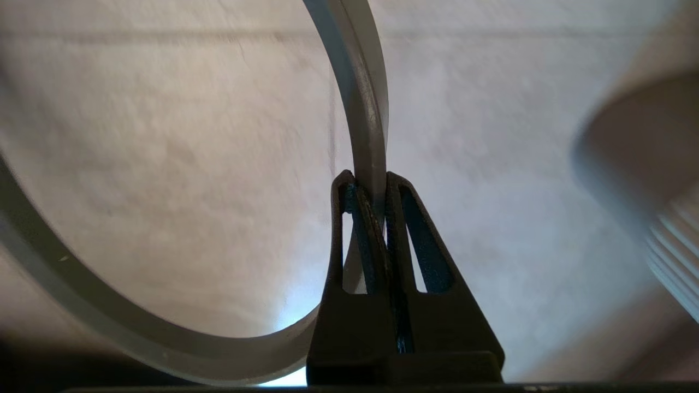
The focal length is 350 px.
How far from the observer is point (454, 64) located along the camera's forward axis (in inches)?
9.81

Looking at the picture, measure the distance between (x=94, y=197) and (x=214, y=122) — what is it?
131mm

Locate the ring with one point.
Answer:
[367,103]

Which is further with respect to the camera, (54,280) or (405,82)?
(405,82)

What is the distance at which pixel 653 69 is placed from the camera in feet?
0.82

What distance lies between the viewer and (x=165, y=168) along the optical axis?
280 mm

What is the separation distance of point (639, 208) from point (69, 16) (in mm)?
378

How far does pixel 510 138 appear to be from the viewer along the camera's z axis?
0.30 metres

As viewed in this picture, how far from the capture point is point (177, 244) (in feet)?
1.11

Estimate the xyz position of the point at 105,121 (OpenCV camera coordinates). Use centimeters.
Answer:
(-17.5, -5.3, 24.7)

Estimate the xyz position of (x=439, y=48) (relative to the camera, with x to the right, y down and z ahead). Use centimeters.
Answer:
(6.1, -10.2, 24.0)

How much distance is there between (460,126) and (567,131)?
10.2 cm

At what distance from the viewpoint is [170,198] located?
30.1 centimetres

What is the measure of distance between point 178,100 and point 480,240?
0.33 metres

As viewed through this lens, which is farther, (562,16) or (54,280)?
(562,16)

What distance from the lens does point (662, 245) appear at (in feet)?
0.75

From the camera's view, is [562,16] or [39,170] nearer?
[562,16]

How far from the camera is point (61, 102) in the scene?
0.766 ft
